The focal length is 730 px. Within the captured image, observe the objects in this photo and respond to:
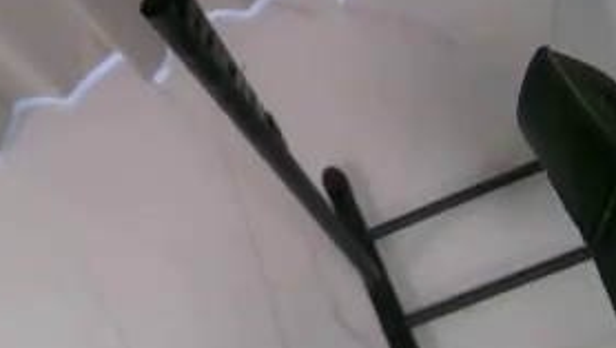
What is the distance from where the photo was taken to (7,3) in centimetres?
118.5

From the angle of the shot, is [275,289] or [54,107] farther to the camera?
[54,107]

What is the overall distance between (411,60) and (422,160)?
0.187m

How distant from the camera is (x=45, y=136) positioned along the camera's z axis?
1.409m

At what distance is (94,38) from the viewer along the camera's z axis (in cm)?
133.9

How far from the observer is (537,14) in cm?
123.7

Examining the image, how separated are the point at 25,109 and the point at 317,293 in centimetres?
74.4

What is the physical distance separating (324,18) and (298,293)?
1.678ft

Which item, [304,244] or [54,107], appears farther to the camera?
[54,107]

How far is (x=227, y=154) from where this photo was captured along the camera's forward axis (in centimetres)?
128.9

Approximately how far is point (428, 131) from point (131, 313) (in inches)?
22.69

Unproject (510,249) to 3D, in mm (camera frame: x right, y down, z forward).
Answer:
(284, 103, 1108)

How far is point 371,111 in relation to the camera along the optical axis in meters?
1.246

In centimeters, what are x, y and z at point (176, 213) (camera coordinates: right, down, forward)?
(-23.3, 7.0, 126.6)

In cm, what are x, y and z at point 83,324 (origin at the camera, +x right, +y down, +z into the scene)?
(-38.7, 26.0, 122.7)

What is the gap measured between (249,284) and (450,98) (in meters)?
0.446

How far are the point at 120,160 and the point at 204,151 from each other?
0.173 meters

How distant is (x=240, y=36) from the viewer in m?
1.377

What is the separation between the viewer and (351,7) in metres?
1.341

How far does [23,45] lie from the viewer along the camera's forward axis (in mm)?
1285
